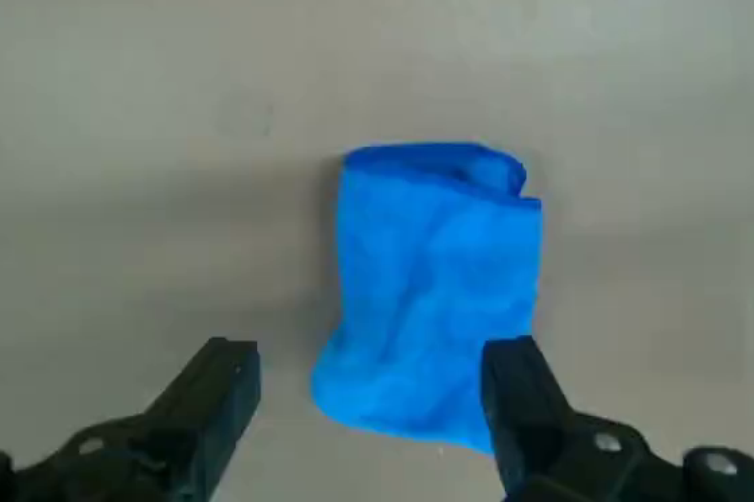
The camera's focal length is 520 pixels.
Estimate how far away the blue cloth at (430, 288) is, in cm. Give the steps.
Real size ~ 15.6 cm
Edges: (410, 436), (451, 144)
Size in pixels = sqrt((451 - 410)**2 + (436 - 144)**2) = 295 px
Distance = focal length * real size / size in pixels = 520 * 15.6 / 295 = 27.5 cm
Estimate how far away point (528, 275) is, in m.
0.26
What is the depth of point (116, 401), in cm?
30.4
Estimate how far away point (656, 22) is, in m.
0.28
